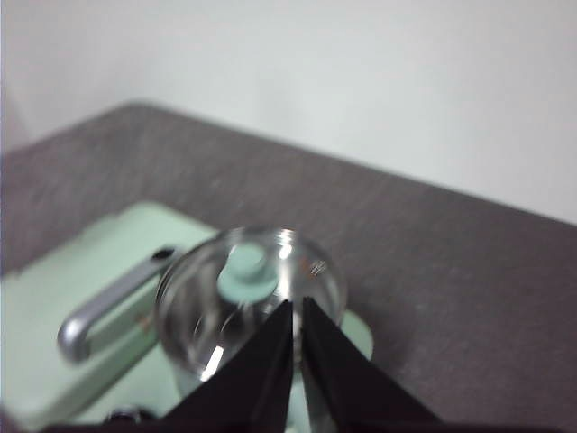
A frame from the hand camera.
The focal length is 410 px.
Should the end effector go left or right so it's aligned with the chrome handle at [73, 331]?
left
Robot, how far forward along the gripper's axis is the chrome handle from your fingertips? Measure in m.
0.177 metres
